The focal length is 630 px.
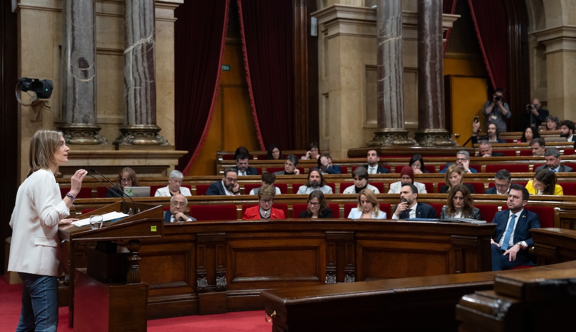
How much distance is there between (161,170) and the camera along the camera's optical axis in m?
8.11

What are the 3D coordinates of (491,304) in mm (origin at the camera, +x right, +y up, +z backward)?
(454, -309, -1404)

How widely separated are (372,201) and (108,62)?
465 centimetres

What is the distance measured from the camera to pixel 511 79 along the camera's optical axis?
13633 mm

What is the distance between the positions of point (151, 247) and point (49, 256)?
1.89 metres

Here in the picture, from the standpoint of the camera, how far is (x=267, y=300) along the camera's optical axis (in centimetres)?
212

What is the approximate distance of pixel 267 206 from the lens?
5680mm

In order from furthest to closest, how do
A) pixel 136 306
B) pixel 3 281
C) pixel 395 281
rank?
pixel 3 281, pixel 136 306, pixel 395 281

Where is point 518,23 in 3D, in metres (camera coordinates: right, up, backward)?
(4.99, 3.09, -13.61)

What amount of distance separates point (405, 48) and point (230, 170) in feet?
16.0

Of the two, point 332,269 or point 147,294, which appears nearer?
point 147,294

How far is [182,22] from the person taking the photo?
34.5 feet

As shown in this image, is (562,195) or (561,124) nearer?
(562,195)

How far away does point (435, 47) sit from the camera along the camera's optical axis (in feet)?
33.4

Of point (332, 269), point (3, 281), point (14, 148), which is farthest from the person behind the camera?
point (14, 148)

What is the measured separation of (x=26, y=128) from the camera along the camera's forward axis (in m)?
7.65

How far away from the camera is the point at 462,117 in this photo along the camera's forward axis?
13.4 metres

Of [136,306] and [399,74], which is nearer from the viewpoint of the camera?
[136,306]

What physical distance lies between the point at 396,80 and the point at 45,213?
308 inches

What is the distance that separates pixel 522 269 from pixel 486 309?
41 cm

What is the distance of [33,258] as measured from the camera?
9.30ft

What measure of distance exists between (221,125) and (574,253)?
8.51 metres

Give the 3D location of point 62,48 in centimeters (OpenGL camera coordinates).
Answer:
(-277, 145, -775)
